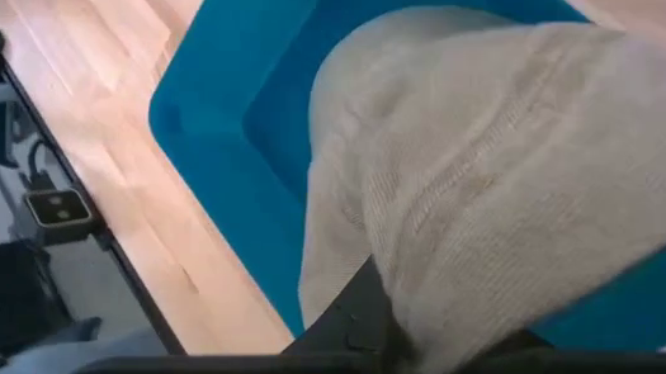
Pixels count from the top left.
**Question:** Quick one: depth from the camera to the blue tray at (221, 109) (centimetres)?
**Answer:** 29.2

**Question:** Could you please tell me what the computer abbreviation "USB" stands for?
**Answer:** Universal Serial Bus

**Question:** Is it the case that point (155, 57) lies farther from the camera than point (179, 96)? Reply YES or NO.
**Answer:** YES.

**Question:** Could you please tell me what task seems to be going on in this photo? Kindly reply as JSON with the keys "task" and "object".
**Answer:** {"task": "moving a piece of fabric into or out of a container", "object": "beige knitted fabric item"}

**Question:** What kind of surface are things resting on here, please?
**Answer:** A light wooden tabletop

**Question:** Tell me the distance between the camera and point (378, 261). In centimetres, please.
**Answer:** 8.7

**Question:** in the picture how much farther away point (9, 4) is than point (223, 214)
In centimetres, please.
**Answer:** 25.0

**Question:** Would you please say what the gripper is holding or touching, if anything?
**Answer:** The gripper appears to be holding a piece of beige, ribbed fabric.

